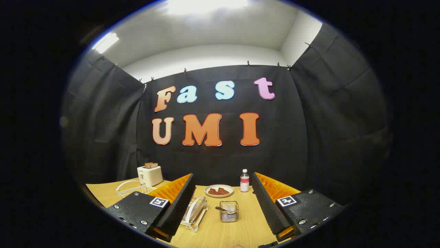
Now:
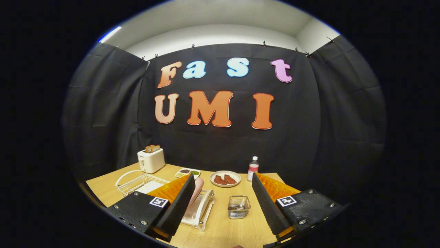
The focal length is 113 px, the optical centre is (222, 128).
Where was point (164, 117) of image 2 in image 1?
[161, 139]
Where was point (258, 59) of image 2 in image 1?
[243, 80]
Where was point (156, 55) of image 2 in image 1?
[152, 78]
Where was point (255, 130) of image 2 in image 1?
[244, 146]
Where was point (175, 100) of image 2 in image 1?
[170, 123]
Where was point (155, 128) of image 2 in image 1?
[153, 148]
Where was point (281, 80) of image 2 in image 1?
[264, 98]
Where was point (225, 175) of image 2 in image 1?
[219, 188]
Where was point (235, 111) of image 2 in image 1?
[224, 131]
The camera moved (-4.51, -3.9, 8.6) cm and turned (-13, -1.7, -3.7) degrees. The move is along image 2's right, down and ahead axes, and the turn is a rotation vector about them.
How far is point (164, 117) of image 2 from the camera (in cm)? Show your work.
Same point in image 1: (161, 139)
Lens distortion: too large to triangulate
Estimated depth: about 92.2 cm
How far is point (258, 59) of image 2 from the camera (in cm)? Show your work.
Same point in image 1: (243, 80)
Lens distortion: too large to triangulate
Estimated depth: about 77.8 cm
